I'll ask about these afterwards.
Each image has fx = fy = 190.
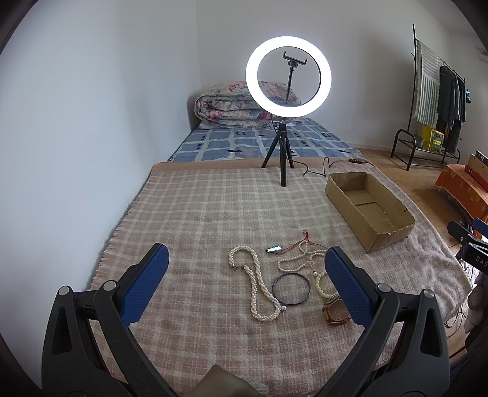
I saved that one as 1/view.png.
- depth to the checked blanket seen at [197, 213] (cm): 48.5
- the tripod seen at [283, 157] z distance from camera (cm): 59.3
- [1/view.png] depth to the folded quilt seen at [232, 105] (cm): 118.6
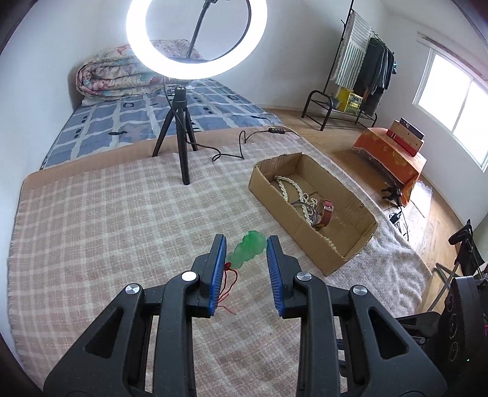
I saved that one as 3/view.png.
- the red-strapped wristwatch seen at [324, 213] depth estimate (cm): 33.6
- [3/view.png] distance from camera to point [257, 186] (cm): 38.3
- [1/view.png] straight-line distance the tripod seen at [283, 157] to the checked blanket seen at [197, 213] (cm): 32.2
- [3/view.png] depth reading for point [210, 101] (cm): 84.8
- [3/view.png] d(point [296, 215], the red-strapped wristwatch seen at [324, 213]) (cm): 6.9
